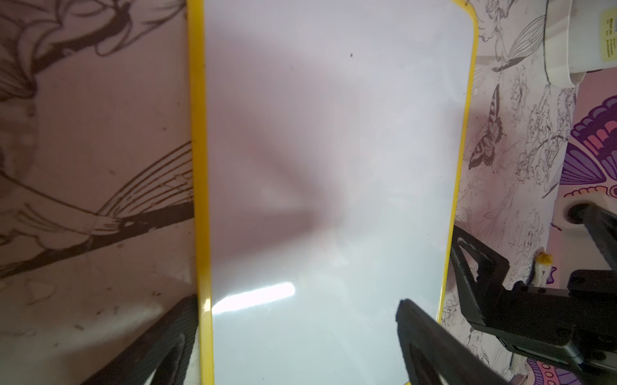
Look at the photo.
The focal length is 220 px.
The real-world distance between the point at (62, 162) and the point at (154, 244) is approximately 38mm.
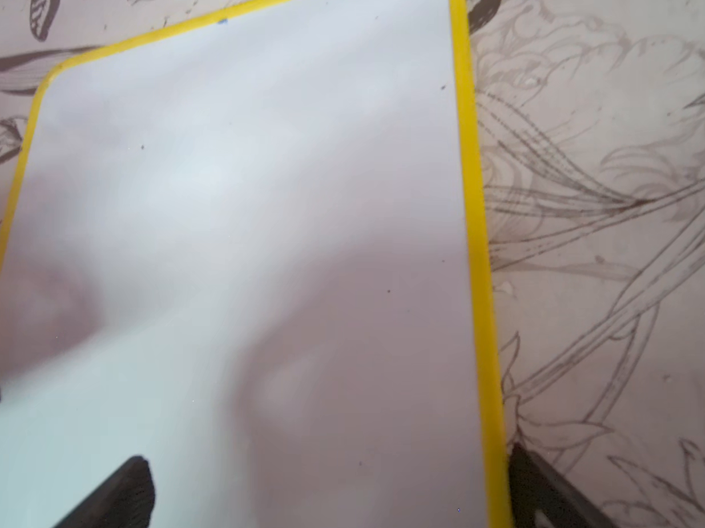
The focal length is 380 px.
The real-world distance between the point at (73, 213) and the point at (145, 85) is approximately 65mm.
